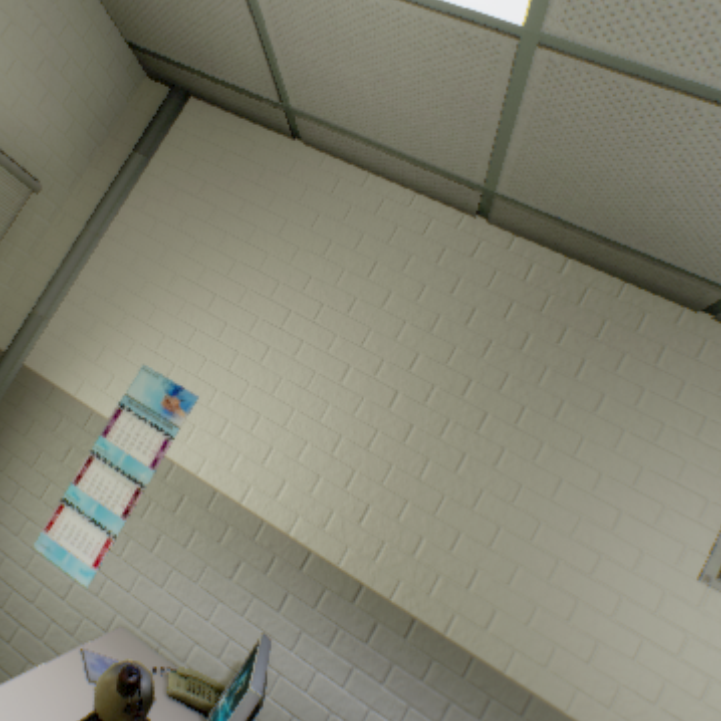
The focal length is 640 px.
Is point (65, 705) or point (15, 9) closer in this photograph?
point (65, 705)

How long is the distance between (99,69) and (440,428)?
7.96ft

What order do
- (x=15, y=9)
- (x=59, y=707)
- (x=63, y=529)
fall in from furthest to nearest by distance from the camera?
(x=63, y=529) > (x=15, y=9) > (x=59, y=707)

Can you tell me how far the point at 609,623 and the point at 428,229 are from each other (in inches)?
70.7

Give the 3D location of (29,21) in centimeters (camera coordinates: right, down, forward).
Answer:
(-142, -146, 250)

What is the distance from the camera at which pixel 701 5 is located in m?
1.50

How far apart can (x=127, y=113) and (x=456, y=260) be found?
6.46 feet

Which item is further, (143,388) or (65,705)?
(143,388)

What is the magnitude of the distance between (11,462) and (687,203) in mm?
3073

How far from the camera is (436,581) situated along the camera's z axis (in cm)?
281

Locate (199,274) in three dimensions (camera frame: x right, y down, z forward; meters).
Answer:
(-0.82, -0.44, 3.14)

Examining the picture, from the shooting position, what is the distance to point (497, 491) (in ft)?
9.39

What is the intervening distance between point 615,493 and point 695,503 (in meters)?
0.29

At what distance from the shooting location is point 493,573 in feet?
9.20

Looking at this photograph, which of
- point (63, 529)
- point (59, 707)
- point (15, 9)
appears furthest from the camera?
point (63, 529)

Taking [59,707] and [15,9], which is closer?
[59,707]

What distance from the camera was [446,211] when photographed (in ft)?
10.2

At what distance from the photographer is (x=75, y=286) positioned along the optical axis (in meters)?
3.17

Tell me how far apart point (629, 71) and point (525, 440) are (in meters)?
1.56

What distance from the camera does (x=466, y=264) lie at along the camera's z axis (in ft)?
10.0

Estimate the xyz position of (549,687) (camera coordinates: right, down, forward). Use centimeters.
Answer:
(71, 126, 272)

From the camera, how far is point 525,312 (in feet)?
9.82

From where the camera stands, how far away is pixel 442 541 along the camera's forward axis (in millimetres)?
2836
